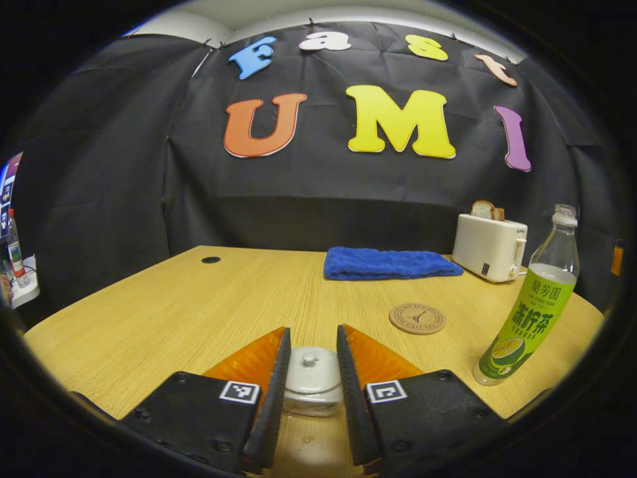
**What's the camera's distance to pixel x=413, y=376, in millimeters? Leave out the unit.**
72

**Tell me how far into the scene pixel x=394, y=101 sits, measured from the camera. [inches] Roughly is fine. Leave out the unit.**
20

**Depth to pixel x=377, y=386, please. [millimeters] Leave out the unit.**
62

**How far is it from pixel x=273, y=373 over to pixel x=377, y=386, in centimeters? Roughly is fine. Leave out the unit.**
5

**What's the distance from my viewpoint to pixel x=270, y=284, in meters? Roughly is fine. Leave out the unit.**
0.40

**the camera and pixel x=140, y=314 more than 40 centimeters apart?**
No

